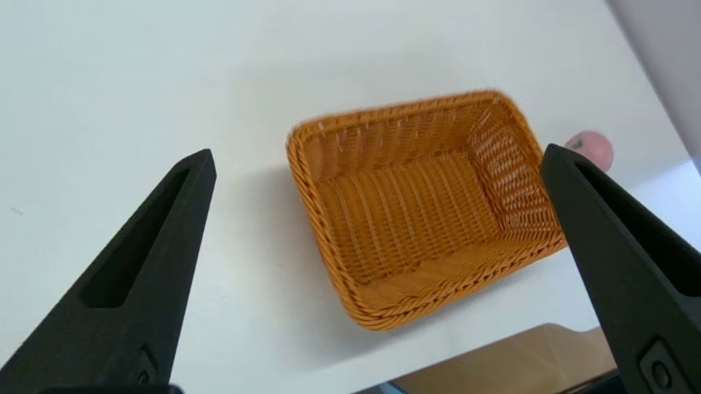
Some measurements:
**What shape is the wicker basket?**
It's roughly rectangular with rounded corners and raised sides.

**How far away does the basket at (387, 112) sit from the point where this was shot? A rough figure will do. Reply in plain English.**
The depth is 18 inches.

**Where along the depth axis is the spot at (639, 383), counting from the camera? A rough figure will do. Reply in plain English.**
Around 3 inches.

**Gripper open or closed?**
Open, jaws wide apart

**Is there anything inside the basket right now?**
No, the basket is empty.

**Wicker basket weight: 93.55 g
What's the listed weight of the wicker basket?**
93.55 g

